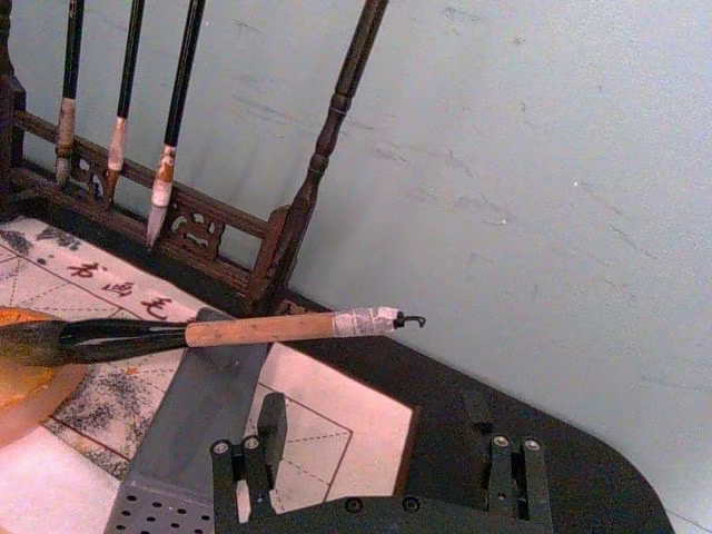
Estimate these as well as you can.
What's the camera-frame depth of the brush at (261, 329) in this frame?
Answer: about 0.231 m
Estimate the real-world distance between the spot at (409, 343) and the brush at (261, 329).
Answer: about 0.250 m
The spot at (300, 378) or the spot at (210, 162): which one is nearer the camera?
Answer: the spot at (300, 378)
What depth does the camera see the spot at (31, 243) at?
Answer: about 0.373 m
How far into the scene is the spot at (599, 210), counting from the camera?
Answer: about 0.360 m
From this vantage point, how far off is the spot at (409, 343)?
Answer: about 0.452 m
